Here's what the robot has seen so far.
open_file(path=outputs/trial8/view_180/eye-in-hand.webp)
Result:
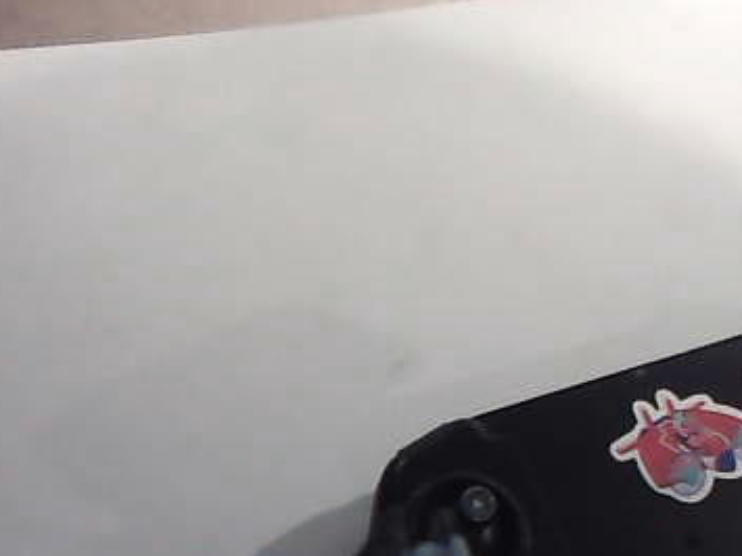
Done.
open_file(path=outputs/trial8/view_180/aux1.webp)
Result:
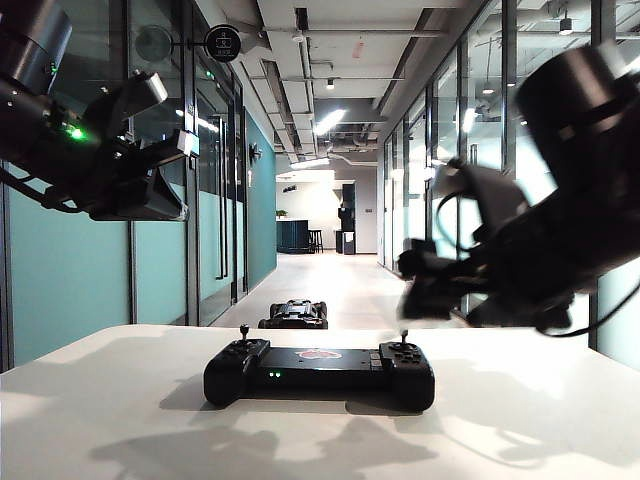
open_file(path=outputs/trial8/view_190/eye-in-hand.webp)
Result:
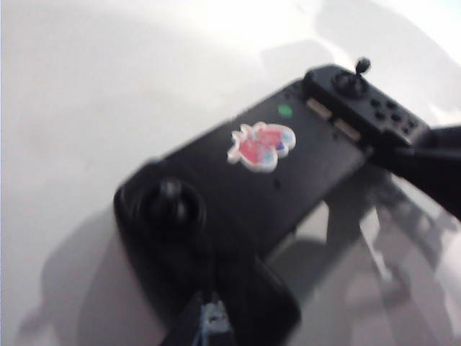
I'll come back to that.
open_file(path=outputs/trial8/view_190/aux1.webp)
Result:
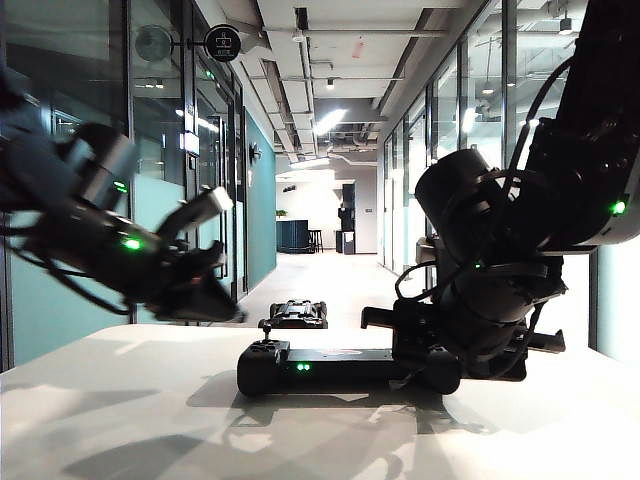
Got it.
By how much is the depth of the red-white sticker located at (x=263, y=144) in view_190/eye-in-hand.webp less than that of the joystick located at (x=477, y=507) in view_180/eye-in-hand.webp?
47 millimeters
